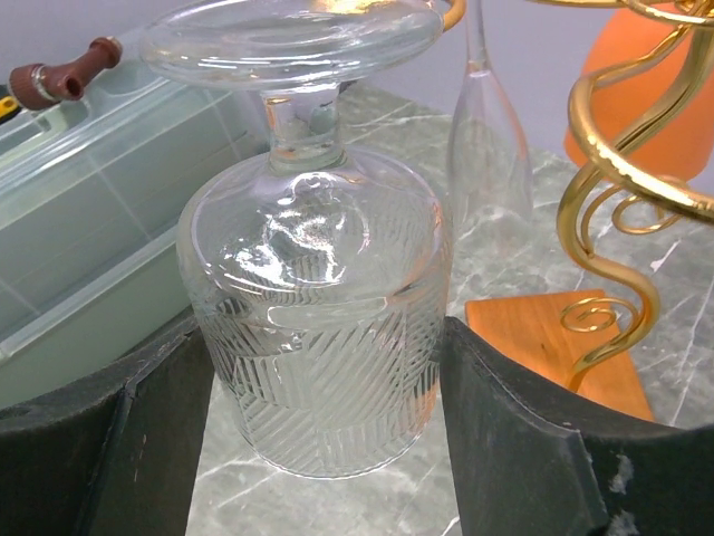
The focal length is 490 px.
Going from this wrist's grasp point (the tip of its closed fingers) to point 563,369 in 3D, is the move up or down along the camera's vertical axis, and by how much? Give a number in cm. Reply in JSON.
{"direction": "down", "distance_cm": 6.3}

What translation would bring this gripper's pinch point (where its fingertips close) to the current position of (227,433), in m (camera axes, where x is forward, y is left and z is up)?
(0.278, 0.107, -0.129)

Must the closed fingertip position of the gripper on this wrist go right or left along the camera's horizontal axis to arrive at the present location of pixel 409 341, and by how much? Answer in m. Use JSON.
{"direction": "right", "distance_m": 0.021}

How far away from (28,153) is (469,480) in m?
0.421

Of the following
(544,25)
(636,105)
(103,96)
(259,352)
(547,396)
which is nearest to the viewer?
(547,396)

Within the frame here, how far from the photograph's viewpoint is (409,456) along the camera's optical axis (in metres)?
0.387

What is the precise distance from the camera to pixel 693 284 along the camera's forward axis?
438 mm

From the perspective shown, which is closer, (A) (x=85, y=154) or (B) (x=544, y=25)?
(A) (x=85, y=154)

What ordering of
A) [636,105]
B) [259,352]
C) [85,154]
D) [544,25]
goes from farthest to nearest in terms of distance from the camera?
[544,25] → [85,154] → [636,105] → [259,352]

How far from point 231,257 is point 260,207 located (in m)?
0.012

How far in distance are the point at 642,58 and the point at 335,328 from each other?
9.17 inches

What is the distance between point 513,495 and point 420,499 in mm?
318

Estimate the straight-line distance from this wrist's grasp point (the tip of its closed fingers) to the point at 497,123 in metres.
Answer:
0.187

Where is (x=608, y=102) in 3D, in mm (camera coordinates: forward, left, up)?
(275, -143, 94)

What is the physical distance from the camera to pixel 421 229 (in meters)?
0.105

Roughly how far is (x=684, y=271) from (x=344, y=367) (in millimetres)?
455

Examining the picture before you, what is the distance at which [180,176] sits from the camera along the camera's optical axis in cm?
42.8

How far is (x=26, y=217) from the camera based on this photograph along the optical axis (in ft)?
1.200

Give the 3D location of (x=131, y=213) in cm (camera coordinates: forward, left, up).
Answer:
(41.6, 19.7, 4.7)

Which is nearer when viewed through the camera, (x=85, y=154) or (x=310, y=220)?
(x=310, y=220)

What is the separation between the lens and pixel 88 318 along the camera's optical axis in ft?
1.396

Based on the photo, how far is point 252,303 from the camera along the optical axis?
3.93 inches

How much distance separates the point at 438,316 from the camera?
0.404ft

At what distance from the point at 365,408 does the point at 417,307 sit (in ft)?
0.095

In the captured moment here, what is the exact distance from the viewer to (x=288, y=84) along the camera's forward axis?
8.9 cm

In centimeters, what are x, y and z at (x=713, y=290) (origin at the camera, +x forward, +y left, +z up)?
(43.0, -31.4, -2.0)

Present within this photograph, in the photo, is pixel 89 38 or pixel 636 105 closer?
pixel 636 105
